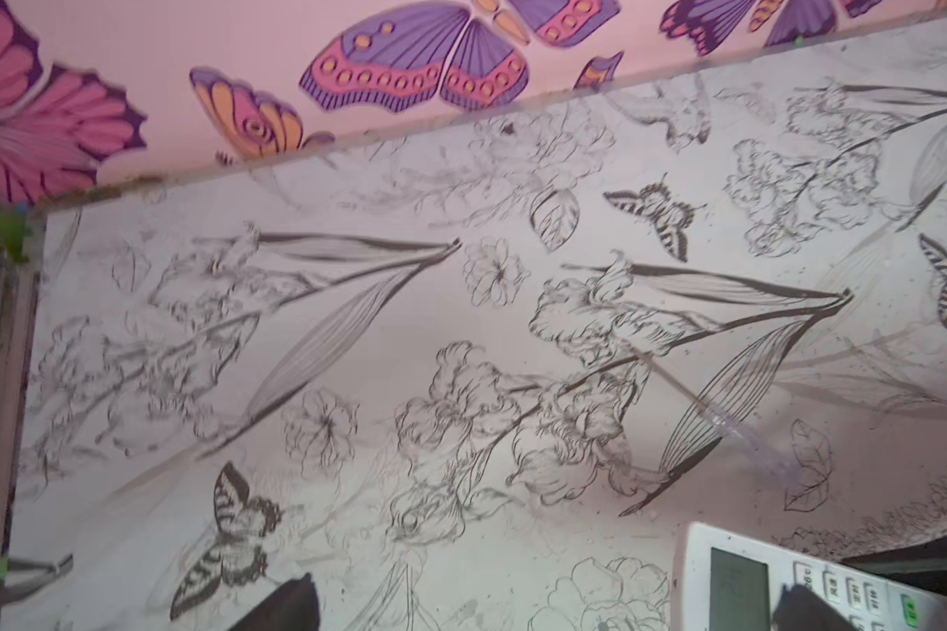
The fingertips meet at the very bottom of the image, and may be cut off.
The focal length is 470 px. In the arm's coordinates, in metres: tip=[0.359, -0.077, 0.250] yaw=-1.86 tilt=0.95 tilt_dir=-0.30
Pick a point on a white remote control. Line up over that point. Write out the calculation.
White remote control: at (734, 572)
Where the gripper would land: (532, 610)
Error right in the image ≈ 0.090 m
Error up in the image ≈ 0.013 m
Image right, in the arm's axes = (cos(yaw), sin(yaw)) = (cos(-1.86), sin(-1.86)) = (-0.285, -0.958)
Image up, in the arm's axes = (-sin(yaw), cos(yaw)) = (0.958, -0.285)
Move = error right * image right + error up * image up = 0.090 * (-0.285, -0.958) + 0.013 * (0.958, -0.285) = (-0.013, -0.090) m
Goal = tip + move = (0.359, -0.077) + (-0.013, -0.090) = (0.346, -0.167) m
Length of the move = sqrt((-0.013)^2 + (-0.090)^2) = 0.091 m
Already lined up (within 0.02 m)? 0.091 >= 0.02, so no
